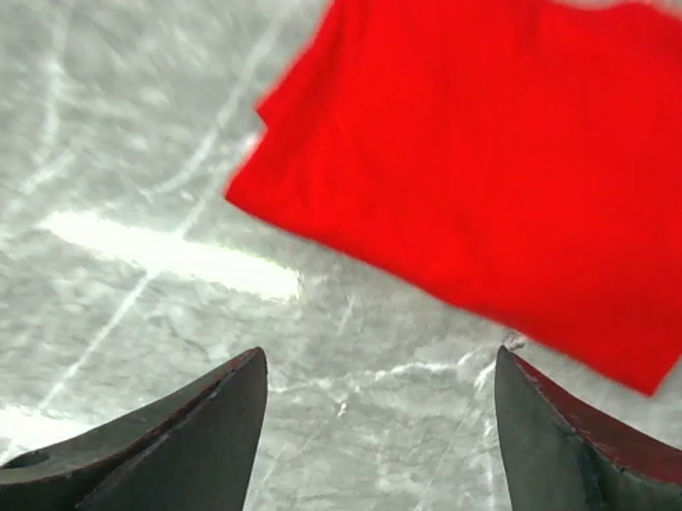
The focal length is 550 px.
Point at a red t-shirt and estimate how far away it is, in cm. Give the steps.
Location: (525, 174)
Edges: (443, 300), (579, 3)
Size in the image = sqrt((579 - 443)**2 + (300 - 3)**2) = 327 px
Physical size ~ 21.5 cm
Depth = focal length * physical size / size in the image = 550 * 21.5 / 327 = 36.2 cm
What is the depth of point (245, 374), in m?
0.131
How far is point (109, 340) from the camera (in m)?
0.354
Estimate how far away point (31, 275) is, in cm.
36.1
